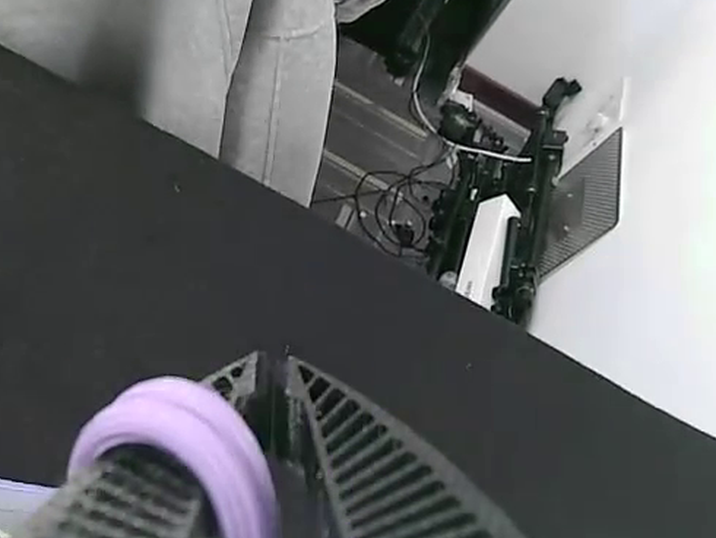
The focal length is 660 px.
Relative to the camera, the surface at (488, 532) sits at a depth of 9 centimeters.
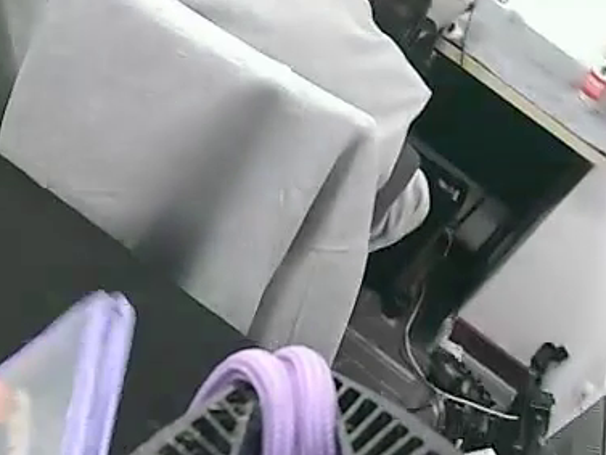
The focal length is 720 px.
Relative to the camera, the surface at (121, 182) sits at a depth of 62 centimeters.
